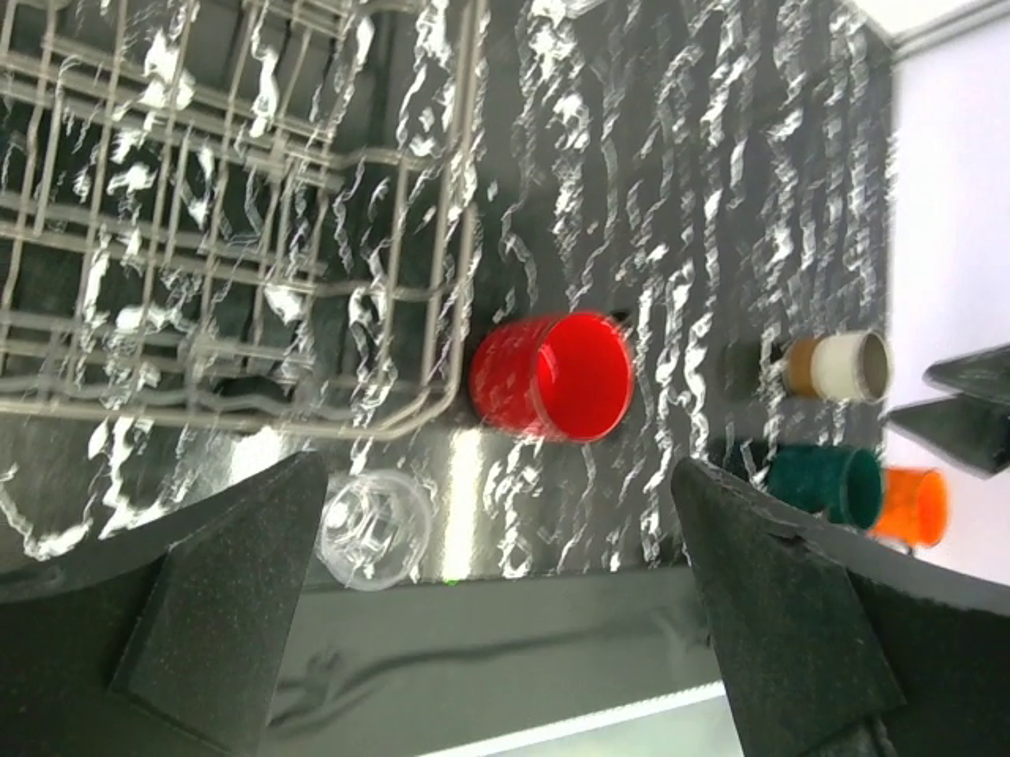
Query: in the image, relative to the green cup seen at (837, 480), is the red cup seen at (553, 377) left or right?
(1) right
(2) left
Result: 2
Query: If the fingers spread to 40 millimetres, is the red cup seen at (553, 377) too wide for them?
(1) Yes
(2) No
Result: 1
